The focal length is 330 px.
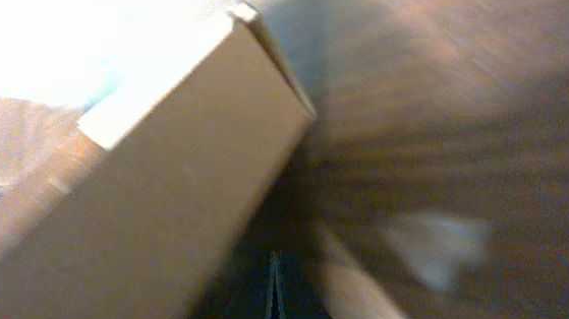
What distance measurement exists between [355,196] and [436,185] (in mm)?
26

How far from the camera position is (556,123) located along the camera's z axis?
0.239ft

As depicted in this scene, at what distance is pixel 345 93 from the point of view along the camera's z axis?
11.2cm

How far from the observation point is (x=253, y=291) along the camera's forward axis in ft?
0.220

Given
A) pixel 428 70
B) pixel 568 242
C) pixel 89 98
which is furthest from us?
pixel 89 98

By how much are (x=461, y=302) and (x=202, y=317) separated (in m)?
0.133

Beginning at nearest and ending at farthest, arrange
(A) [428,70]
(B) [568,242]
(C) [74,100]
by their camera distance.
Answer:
(B) [568,242] < (A) [428,70] < (C) [74,100]

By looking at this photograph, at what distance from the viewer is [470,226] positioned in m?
0.084

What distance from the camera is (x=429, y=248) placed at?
3.59 inches

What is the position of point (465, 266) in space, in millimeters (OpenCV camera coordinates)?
(46, 27, 85)

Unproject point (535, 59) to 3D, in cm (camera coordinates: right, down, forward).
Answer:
(5.7, -2.3, 7.6)

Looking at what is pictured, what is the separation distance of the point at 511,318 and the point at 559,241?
0.021 m

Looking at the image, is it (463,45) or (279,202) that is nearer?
(463,45)

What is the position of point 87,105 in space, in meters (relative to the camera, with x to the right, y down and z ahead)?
(-0.222, -0.061, 0.362)

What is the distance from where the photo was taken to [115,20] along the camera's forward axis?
0.981 feet

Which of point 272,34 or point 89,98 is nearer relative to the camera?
point 272,34

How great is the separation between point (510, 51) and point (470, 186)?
0.034 meters

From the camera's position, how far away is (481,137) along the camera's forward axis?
83 mm

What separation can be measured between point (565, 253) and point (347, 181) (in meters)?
0.057

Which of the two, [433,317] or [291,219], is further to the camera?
[291,219]

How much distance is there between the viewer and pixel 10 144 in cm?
76.9

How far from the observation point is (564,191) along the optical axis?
0.071 m
